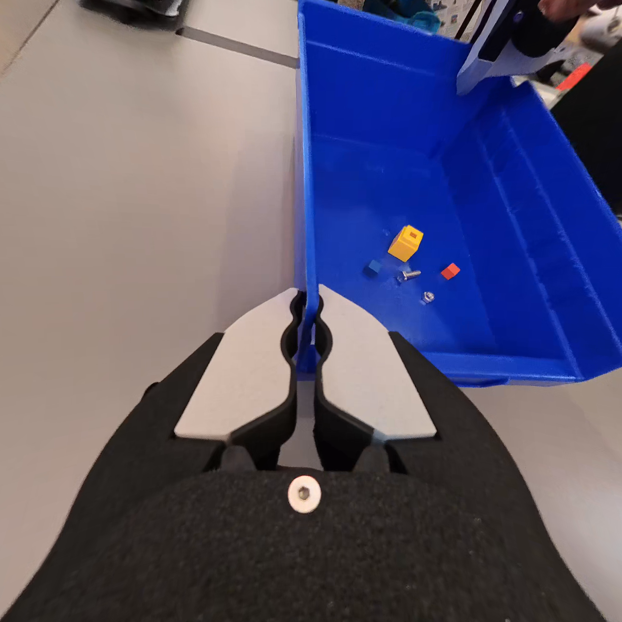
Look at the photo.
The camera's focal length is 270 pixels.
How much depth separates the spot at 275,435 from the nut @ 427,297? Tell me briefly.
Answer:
My estimate is 17.3 cm.
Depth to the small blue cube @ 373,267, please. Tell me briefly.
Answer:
Its depth is about 23.0 cm.
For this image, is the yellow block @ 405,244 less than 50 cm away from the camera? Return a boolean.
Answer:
True
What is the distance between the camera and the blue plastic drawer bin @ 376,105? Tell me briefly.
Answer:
About 28.1 cm.
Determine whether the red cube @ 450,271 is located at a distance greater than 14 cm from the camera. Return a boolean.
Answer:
True
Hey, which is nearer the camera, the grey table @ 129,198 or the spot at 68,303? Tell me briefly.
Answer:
The spot at 68,303, it seems.
